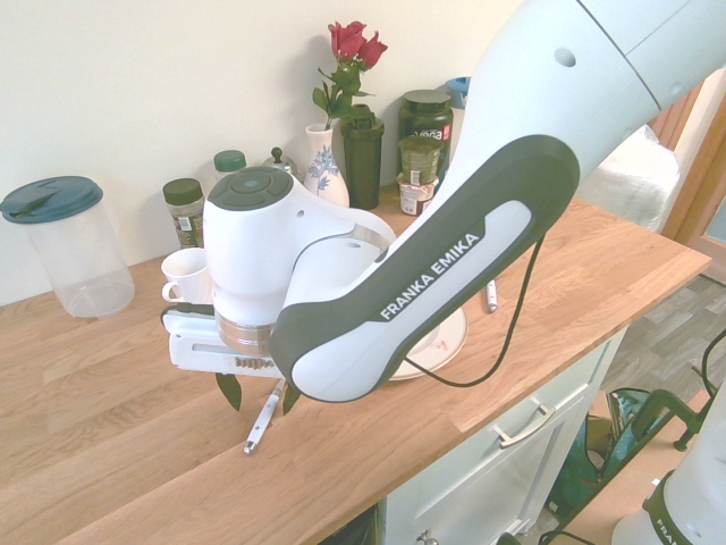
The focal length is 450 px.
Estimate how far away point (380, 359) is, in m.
0.314
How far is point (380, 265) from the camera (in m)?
0.288
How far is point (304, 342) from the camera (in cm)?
30.9
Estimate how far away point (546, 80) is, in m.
0.244
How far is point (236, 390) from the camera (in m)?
0.565
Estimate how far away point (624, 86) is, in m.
0.240
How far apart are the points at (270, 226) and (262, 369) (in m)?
0.217
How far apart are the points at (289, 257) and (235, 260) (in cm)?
4.5
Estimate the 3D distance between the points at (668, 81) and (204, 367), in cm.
48.5
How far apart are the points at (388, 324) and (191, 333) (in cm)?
26.3
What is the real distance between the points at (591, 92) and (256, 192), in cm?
23.8
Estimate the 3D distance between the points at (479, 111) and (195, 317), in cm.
35.3
